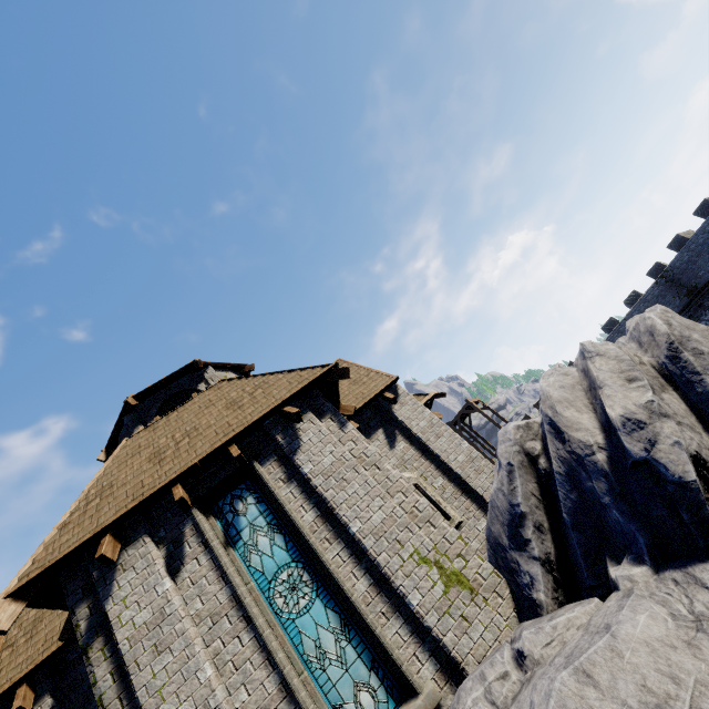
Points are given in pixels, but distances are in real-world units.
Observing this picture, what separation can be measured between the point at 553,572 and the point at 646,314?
491cm

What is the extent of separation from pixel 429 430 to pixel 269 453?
5.31 metres

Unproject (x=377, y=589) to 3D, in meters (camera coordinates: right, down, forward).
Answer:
(0.40, 4.10, 6.17)

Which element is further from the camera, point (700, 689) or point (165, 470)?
point (165, 470)

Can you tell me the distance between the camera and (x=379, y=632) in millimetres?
5719

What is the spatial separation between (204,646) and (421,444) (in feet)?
23.5

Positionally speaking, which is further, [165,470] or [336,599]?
[165,470]

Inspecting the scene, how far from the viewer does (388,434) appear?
36.7 feet

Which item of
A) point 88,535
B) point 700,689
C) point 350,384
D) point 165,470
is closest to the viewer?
point 700,689

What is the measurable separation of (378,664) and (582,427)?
5.15 m

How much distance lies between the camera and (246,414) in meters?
8.12

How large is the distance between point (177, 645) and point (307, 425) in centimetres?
416

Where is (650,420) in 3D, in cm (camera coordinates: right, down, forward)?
(428, 95, 512)

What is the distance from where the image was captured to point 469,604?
5.84 metres

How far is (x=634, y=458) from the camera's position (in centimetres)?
509

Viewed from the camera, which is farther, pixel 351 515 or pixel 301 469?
pixel 301 469

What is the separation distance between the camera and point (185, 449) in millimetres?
7832

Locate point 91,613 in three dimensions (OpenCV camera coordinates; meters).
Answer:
(-4.48, 4.40, 6.03)

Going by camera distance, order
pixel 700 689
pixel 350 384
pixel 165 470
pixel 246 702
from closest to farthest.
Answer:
pixel 700 689
pixel 246 702
pixel 165 470
pixel 350 384

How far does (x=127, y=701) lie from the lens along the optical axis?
5.35m

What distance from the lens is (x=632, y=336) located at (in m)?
6.95

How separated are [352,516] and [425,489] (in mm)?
3976

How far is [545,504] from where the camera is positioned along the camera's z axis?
6.47 meters
